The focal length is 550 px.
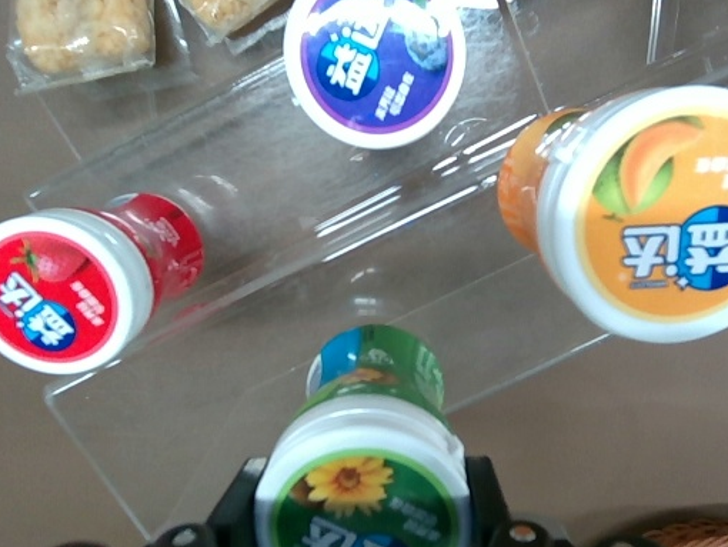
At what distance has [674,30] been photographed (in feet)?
1.013

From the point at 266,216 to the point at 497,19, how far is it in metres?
0.179

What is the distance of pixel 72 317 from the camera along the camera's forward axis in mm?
190

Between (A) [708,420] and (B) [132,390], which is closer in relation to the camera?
(B) [132,390]

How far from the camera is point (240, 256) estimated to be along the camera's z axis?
1.155ft

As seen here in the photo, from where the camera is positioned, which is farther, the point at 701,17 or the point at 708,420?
the point at 708,420

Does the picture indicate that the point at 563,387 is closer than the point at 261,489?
No

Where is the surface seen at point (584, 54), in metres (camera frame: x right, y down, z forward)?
(0.129, -0.128, 0.315)

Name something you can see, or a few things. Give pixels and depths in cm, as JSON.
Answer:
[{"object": "green gum", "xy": [363, 519], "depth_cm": 12.8}]

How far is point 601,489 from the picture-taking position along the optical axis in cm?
38.0

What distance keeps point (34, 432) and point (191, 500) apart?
16.9cm

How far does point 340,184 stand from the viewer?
1.115ft

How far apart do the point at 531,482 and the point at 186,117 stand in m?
0.333

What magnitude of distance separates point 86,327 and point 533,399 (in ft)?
0.924

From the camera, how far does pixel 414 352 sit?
0.624 feet

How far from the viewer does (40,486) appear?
0.404 meters

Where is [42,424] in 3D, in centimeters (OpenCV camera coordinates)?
(-22.2, 10.5, 39.2)

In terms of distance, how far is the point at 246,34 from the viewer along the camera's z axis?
31.7cm
